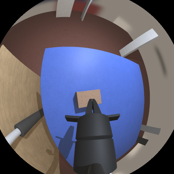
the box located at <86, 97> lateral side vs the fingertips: Left
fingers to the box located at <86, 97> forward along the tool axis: 0.082m
